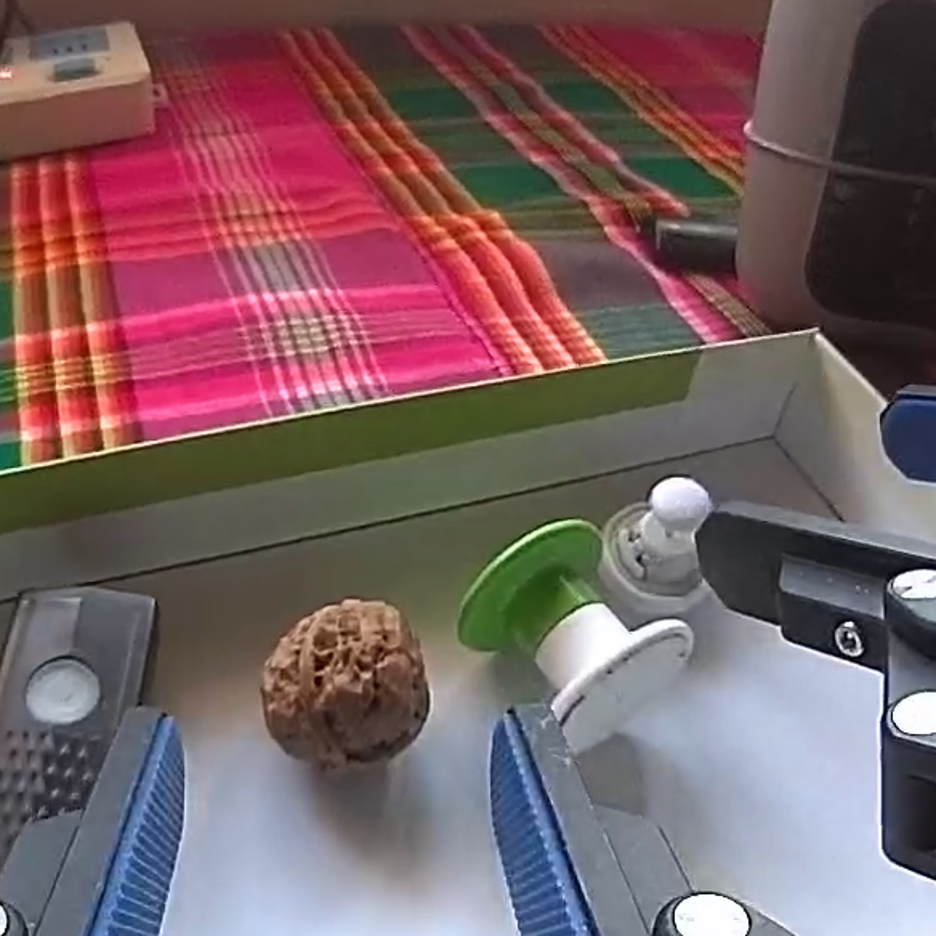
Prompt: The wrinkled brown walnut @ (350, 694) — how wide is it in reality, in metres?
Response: That'd be about 0.027 metres.

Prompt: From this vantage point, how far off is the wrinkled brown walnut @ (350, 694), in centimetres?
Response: It's about 15.6 centimetres away.

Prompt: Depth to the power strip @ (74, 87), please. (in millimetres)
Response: That's 338 millimetres.

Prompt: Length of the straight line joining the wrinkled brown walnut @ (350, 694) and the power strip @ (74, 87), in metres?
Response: About 0.275 metres.

